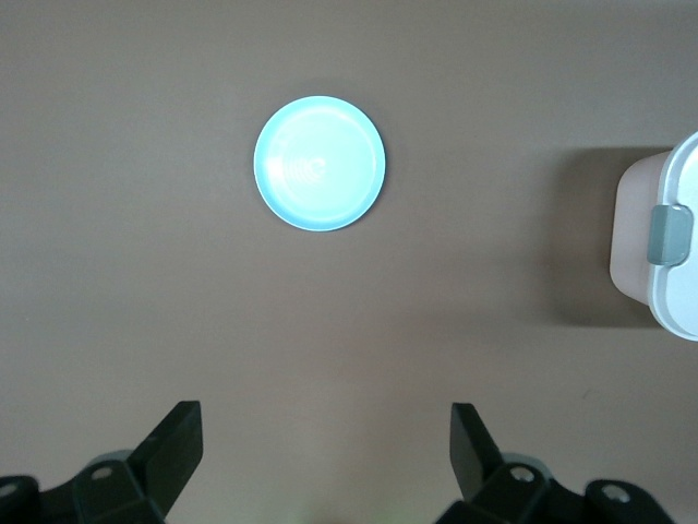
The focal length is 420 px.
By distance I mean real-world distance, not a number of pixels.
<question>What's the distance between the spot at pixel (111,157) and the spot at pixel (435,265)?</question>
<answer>50.3 cm</answer>
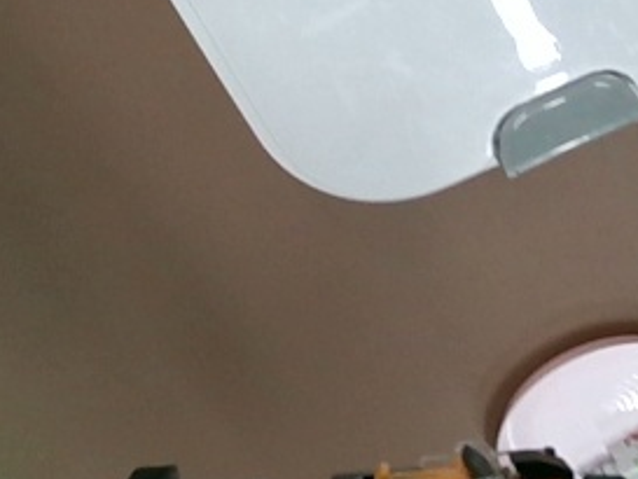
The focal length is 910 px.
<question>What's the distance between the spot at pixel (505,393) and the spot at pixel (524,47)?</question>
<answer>38.6 cm</answer>
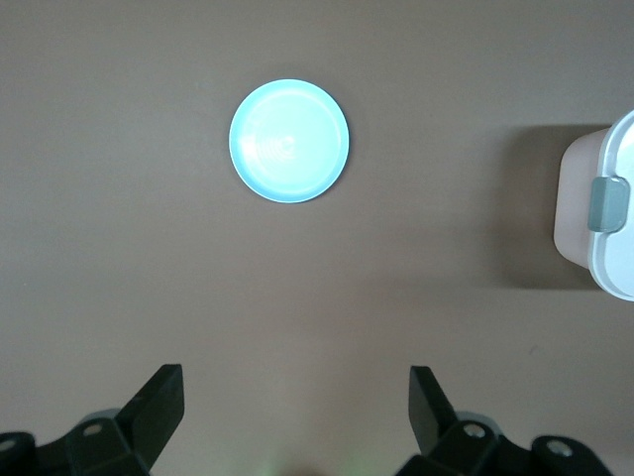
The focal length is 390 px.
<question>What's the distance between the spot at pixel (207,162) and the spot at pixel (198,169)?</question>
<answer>1.9 cm</answer>
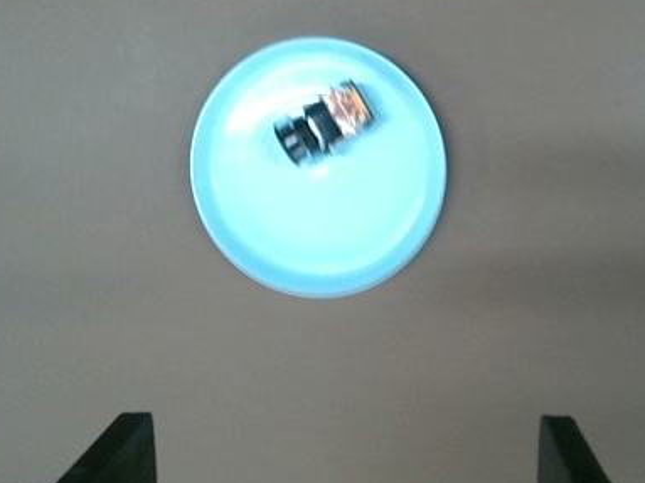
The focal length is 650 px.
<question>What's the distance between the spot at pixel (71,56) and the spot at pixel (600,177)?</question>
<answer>40.1 cm</answer>
